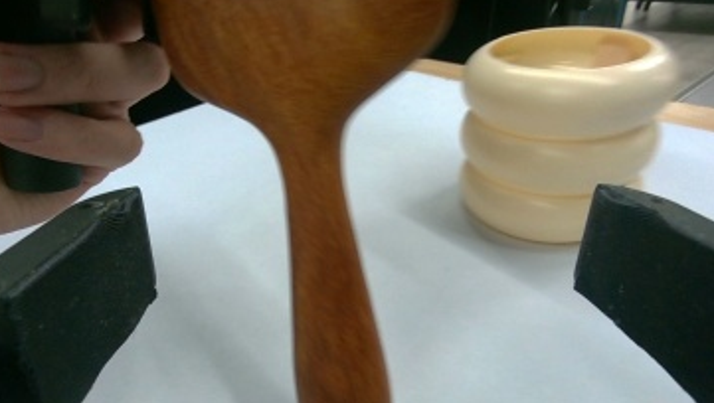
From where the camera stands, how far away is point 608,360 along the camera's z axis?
7.41 inches

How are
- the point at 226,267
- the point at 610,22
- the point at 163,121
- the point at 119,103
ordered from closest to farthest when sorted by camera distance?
the point at 119,103 < the point at 226,267 < the point at 163,121 < the point at 610,22

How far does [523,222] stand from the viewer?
0.245m

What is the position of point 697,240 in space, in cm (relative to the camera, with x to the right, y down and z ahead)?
(5.3, 0.6, 7.0)

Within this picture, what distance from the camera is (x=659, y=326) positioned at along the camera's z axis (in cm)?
7.7

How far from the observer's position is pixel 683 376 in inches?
2.89

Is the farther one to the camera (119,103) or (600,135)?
(600,135)

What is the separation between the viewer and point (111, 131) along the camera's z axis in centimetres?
14.7

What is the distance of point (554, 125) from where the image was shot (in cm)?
21.0

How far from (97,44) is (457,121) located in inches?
12.79

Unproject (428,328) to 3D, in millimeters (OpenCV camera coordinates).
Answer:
(34, 63, 211)

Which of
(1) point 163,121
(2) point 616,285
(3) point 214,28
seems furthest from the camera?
(1) point 163,121

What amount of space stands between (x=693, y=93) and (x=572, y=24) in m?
1.081

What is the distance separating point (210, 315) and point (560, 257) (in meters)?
0.197

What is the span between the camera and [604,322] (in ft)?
0.672

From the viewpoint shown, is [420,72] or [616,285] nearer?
[616,285]

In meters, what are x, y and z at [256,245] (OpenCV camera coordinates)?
(-0.067, 0.029, 0.279)

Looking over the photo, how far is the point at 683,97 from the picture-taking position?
2.042 m

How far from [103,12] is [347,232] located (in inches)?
4.89

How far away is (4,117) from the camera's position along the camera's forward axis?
125mm

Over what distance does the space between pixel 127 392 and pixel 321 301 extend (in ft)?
0.459

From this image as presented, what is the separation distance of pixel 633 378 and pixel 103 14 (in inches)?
9.93

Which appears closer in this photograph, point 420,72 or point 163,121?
point 163,121
